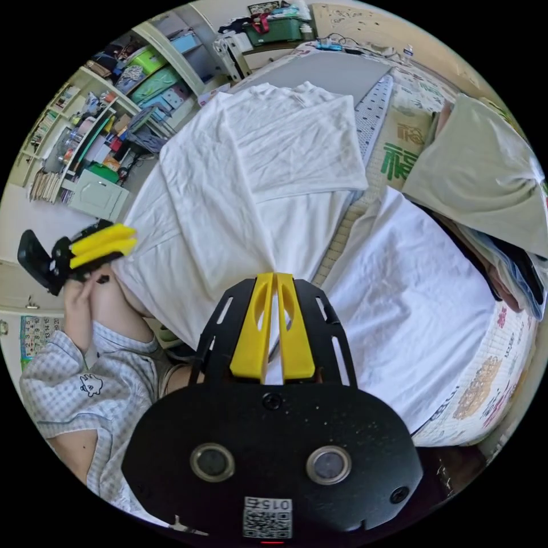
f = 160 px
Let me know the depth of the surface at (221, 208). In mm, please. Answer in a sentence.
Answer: In camera coordinates, the surface at (221, 208) has a depth of 294 millimeters.
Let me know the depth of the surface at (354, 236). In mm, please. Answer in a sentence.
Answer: In camera coordinates, the surface at (354, 236) has a depth of 228 millimeters.
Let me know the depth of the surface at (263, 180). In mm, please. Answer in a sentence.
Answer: In camera coordinates, the surface at (263, 180) has a depth of 282 millimeters.
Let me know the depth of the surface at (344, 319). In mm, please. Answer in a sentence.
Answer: In camera coordinates, the surface at (344, 319) has a depth of 221 millimeters.
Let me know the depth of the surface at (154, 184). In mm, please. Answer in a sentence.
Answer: In camera coordinates, the surface at (154, 184) has a depth of 365 millimeters.
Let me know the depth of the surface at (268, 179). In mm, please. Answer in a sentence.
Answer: In camera coordinates, the surface at (268, 179) has a depth of 280 millimeters.
